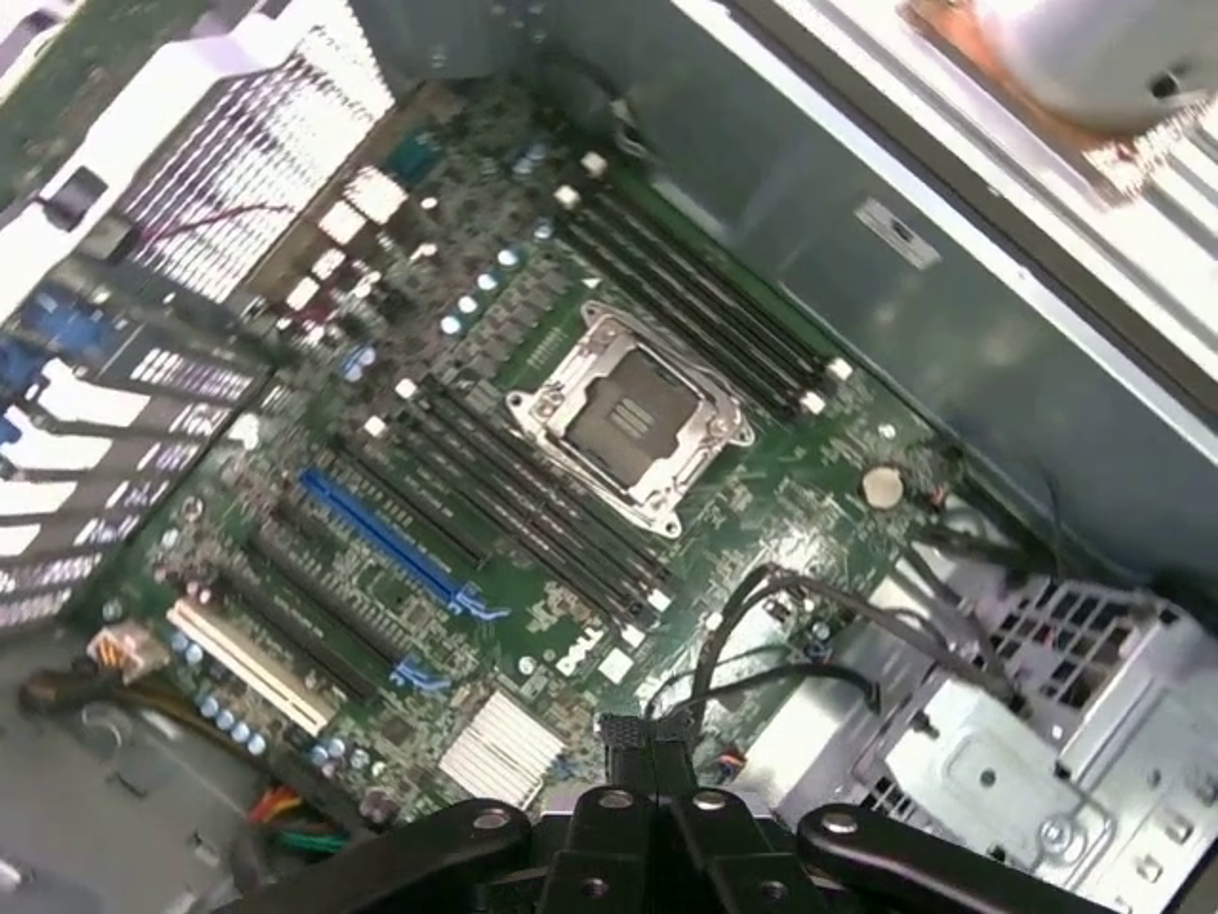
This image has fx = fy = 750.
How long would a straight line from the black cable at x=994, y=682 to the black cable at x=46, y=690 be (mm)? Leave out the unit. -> 368
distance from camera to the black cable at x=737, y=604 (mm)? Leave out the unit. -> 357
